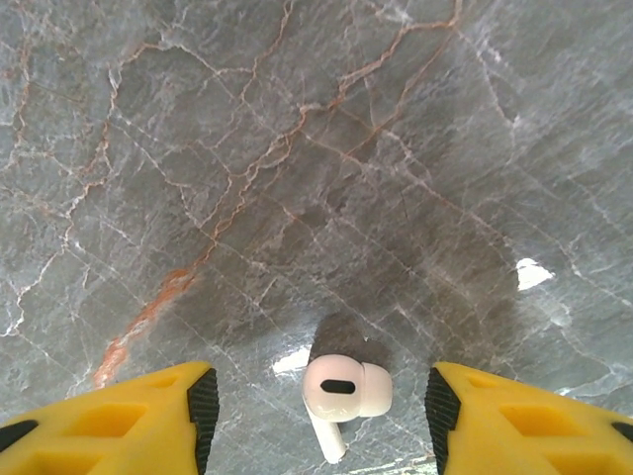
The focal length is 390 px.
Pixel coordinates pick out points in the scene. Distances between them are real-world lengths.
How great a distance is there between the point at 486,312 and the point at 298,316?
4.5 cm

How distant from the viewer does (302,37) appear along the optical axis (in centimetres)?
7.8

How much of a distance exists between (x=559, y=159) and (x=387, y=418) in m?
0.076

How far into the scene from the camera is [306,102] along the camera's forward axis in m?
0.082

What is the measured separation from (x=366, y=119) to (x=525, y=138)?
1.28 inches

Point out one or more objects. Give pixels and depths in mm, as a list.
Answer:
- white earbud [341, 387]: 88 mm

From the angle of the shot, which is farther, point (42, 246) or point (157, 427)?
point (42, 246)

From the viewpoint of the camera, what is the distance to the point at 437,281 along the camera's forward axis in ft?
0.295

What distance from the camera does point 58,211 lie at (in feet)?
0.324

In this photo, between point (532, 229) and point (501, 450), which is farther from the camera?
point (532, 229)

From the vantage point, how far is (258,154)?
87mm

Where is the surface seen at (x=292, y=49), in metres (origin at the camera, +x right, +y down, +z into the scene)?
(-0.006, -0.038, 0.079)

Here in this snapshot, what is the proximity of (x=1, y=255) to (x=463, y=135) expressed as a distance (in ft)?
0.405

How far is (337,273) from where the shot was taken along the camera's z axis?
0.093 metres

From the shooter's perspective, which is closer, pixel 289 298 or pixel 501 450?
pixel 501 450

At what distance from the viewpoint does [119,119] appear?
0.292 feet

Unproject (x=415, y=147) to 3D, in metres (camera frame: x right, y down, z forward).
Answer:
(0.020, -0.018, 0.082)

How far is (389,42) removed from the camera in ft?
0.250
